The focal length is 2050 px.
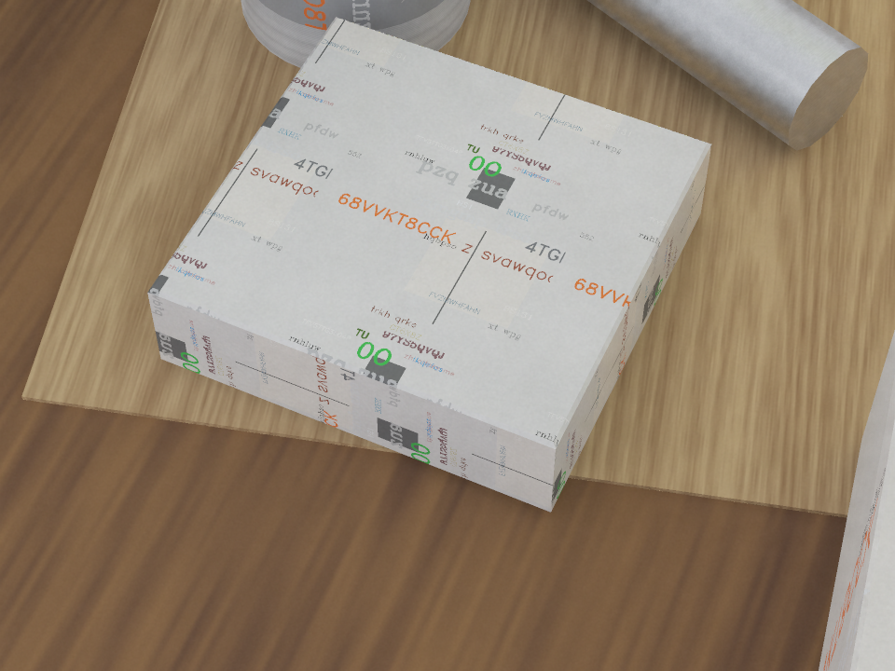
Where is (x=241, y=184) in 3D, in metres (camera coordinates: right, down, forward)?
(-0.043, -0.031, 0.425)

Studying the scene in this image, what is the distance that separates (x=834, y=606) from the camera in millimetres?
380

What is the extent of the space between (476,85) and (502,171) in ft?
0.08

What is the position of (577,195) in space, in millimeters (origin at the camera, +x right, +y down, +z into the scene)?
(27, -29, 423)

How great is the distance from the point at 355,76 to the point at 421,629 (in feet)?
0.40

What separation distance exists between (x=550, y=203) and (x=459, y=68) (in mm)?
42

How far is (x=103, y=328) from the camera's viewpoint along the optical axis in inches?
17.09

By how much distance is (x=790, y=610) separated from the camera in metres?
0.40

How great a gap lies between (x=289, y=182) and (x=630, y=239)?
0.07 meters

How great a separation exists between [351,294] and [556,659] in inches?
3.24

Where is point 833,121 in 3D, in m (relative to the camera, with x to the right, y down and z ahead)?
(0.087, -0.048, 0.464)

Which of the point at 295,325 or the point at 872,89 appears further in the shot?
the point at 872,89

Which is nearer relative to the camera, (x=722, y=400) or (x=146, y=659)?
(x=146, y=659)

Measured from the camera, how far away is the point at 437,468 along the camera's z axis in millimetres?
415

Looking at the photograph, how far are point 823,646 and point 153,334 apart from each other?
6.01 inches

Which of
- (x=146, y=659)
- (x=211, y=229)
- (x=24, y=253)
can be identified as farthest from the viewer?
(x=24, y=253)

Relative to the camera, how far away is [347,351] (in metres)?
0.40

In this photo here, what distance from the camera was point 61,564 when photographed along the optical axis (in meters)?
0.40

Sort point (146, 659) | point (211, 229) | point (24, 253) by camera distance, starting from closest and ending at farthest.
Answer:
point (146, 659), point (211, 229), point (24, 253)

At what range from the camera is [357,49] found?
447 millimetres

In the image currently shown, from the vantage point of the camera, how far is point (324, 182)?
0.42 metres

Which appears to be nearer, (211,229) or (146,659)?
(146,659)

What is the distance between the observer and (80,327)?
0.43 metres
